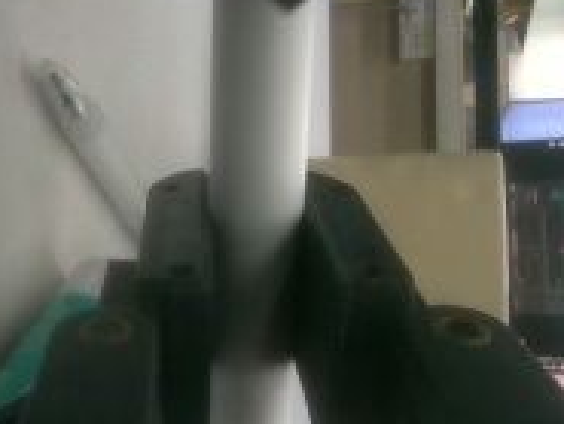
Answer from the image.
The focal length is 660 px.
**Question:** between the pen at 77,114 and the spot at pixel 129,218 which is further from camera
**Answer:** I think the spot at pixel 129,218.

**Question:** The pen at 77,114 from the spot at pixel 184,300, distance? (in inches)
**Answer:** Roughly 4.1 in in a straight line.

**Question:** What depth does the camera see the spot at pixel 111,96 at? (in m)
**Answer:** Depth: 0.193 m.

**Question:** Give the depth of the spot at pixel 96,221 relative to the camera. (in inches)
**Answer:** Roughly 7.3 in.

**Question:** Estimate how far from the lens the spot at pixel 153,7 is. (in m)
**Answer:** It's roughly 0.222 m from the lens.

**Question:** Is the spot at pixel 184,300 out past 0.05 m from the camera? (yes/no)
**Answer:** yes

